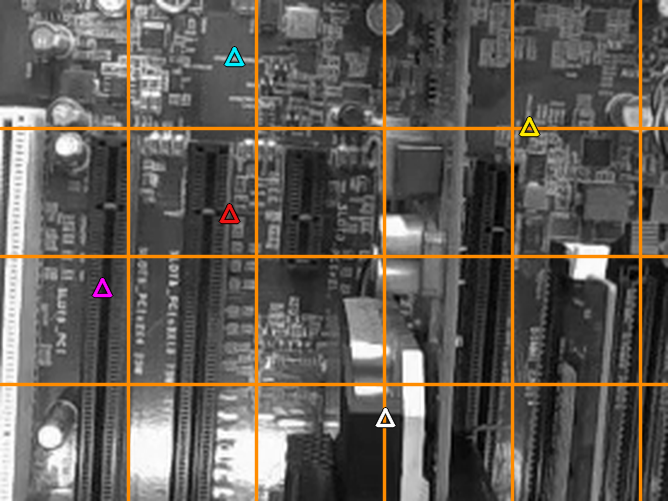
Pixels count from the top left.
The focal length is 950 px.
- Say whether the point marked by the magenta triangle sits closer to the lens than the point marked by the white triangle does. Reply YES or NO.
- NO
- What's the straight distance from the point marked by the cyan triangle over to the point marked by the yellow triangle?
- 67 mm
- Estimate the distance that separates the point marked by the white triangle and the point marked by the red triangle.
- 88 mm
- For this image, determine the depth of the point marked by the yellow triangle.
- 210 mm
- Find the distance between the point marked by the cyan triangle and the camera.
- 205 mm
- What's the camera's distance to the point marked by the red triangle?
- 210 mm
